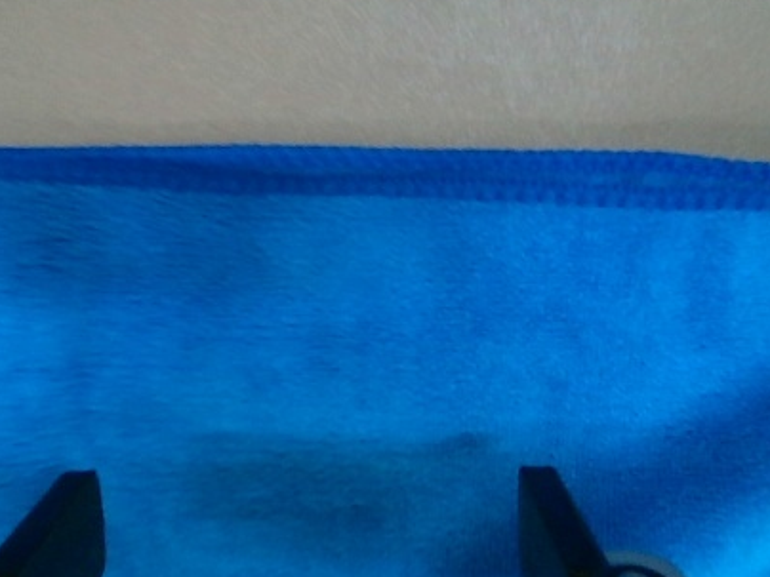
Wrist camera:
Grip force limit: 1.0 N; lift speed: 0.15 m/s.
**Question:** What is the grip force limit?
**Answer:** 1.0 N

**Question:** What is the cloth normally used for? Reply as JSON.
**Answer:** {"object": "cloth", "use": "wiping or drying things"}

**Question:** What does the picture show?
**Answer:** A close view of a soft blue cloth with a stitched edge lying on a beige surface, with two dark gripper fingertips at the bottom.

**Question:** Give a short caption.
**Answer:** Blue cloth on a beige surface

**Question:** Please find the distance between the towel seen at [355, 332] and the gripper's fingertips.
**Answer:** 1.4 inches

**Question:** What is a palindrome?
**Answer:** A palindrome is a word or phrase that reads the same forwards and backwards.

